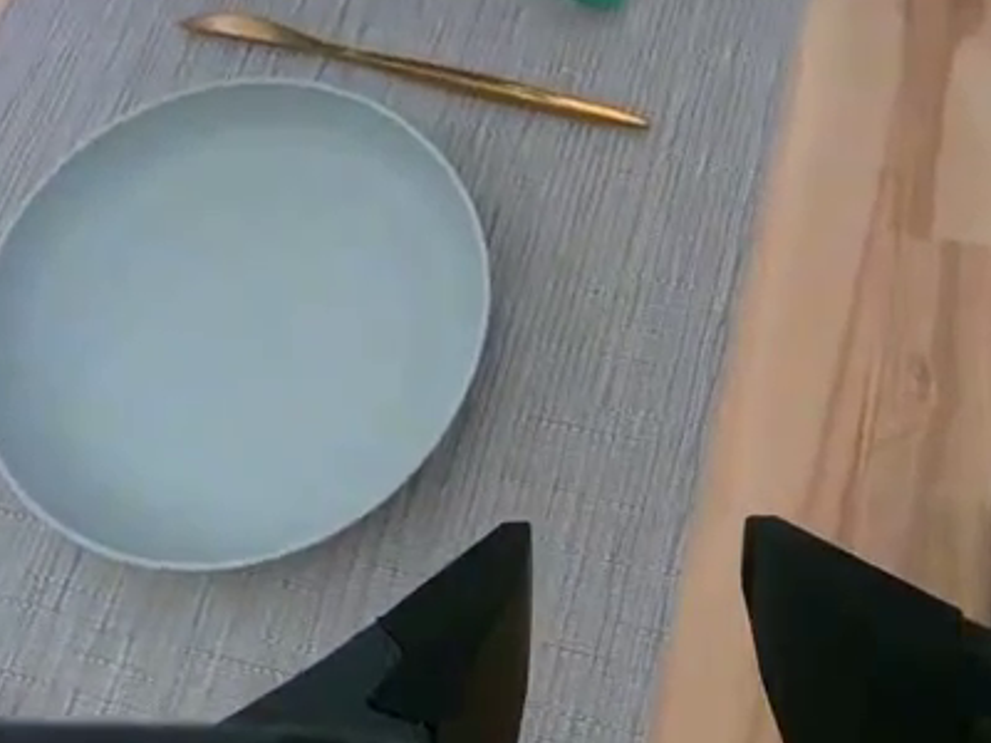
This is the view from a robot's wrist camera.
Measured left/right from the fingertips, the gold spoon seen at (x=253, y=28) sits 6 in left.
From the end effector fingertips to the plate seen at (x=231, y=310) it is 10 in.
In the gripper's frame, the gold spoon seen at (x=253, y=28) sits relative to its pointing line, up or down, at 4 in up.
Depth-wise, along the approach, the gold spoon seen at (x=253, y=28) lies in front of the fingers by 12 in.
